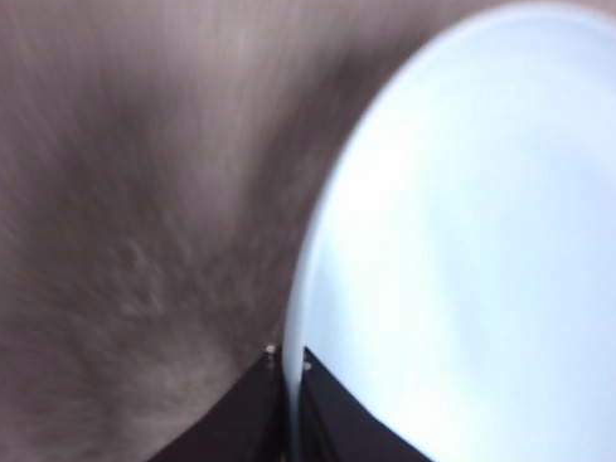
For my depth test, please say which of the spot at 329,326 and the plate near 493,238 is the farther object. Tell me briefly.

It's the plate near 493,238.

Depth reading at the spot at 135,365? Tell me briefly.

It's 17.0 cm away.

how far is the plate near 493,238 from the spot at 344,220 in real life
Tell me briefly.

About 6.0 cm apart.

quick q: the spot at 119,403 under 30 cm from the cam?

yes

